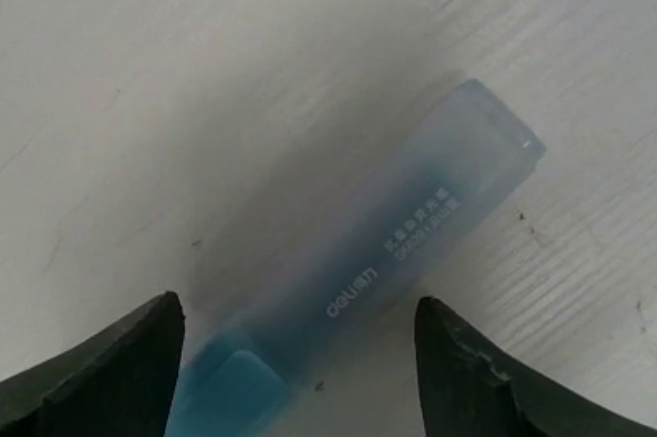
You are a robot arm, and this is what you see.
> What left-right shift would put the TCP in line with the blue pen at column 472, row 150, in mm?
37mm to the right
> What's the along-axis gap between the gripper tips and the blue pen, in mm?
19mm
